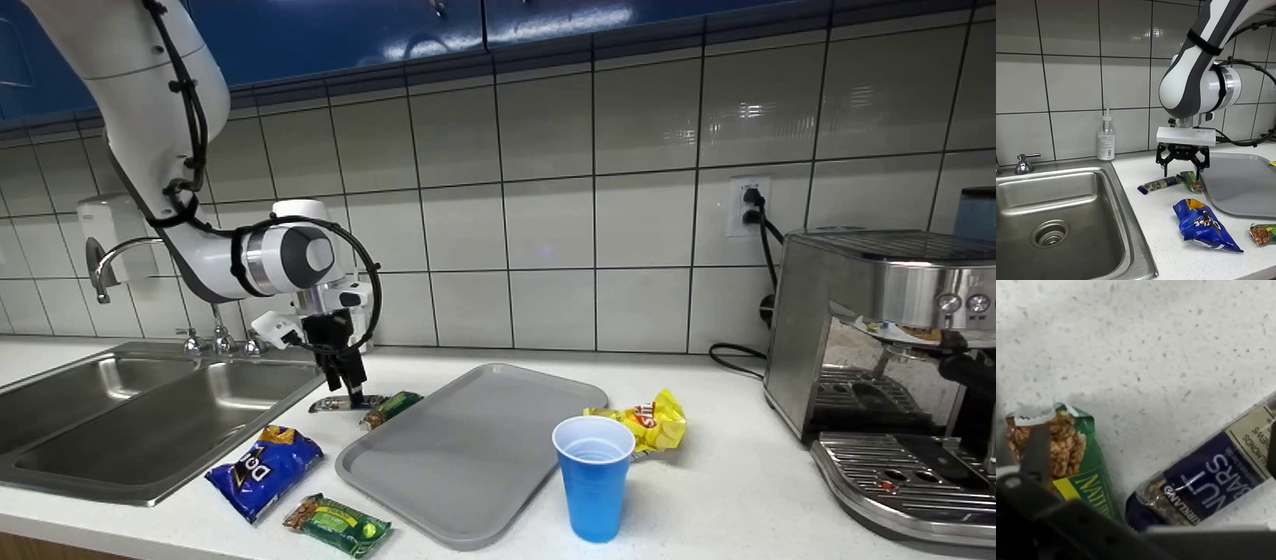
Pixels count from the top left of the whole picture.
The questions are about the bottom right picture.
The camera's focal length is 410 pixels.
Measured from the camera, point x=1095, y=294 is 19 cm away.
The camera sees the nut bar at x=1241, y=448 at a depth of 21 cm.
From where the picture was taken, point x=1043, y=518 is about 9 cm away.
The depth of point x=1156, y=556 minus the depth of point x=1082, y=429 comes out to -12 cm.
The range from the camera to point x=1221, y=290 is 19 cm.
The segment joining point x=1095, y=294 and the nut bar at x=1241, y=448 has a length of 10 cm.
